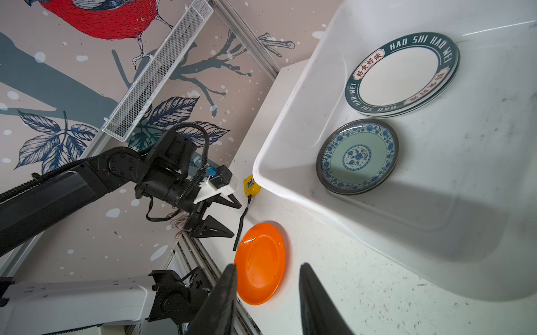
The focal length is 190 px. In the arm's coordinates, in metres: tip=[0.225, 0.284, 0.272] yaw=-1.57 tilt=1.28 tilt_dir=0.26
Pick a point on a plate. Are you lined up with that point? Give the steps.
Plate: pixel (357, 158)
Where the gripper would land if it went straight down: (398, 312)
Offset right in the picture ~ 0.026 m (measured in the arm's xy plane; from this camera angle, the point appears left of the landing spot)
Offset up in the picture ~ 0.223 m
Picture right, in the arm's axes = (cos(yaw), sin(yaw)) = (cos(-1.57), sin(-1.57)) = (0.001, -1.000)
Picture up, in the arm's axes = (-sin(yaw), cos(yaw)) = (1.000, 0.001)
Move = offset right * picture right + offset up * picture up = 0.026 * (0.001, -1.000) + 0.223 * (1.000, 0.001) = (0.223, -0.026) m
New position = tip + move = (0.225, 0.284) + (0.223, -0.026) = (0.448, 0.258) m
Length of the move = sqrt(0.223**2 + (-0.026)**2) = 0.225 m
Lined up (within 0.02 m)? 0.225 >= 0.02, so no
